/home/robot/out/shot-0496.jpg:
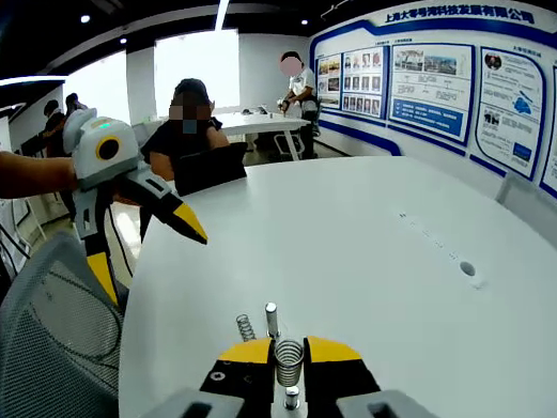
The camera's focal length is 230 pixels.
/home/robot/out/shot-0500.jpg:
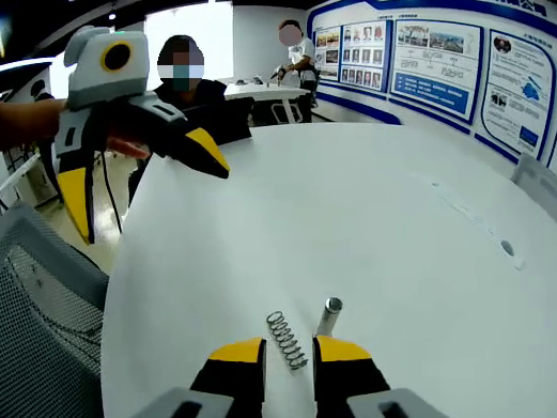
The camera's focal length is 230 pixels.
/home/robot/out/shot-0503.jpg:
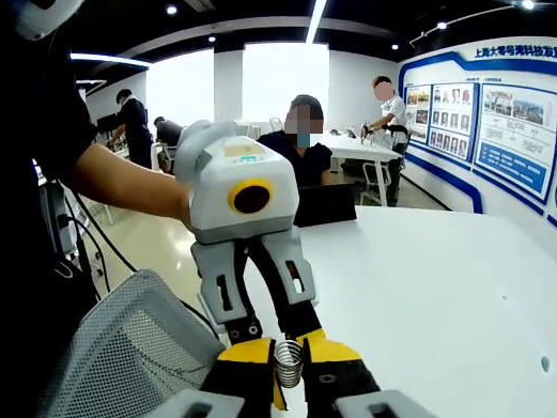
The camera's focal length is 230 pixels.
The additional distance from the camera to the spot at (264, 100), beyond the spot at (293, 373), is 413.4 cm.
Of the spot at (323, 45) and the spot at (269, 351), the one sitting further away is the spot at (323, 45).
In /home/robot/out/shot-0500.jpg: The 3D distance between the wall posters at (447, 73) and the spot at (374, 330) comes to 252.8 cm.
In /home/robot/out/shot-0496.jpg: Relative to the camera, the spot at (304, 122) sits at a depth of 217.2 cm.
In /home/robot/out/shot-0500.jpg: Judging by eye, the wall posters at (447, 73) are 146.9 cm from the camera.
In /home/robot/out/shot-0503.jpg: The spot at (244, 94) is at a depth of 422.0 cm.
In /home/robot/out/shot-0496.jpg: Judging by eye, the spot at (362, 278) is 32.3 cm from the camera.
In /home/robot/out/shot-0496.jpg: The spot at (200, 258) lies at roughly 38.0 cm from the camera.
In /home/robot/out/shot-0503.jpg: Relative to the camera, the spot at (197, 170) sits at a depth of 14.3 cm.
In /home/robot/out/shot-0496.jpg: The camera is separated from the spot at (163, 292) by 30.6 cm.
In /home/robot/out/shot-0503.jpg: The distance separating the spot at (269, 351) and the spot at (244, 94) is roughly 485.6 cm.
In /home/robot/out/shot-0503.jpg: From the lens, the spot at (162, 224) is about 231.3 cm away.
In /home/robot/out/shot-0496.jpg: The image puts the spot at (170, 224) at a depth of 22.4 cm.
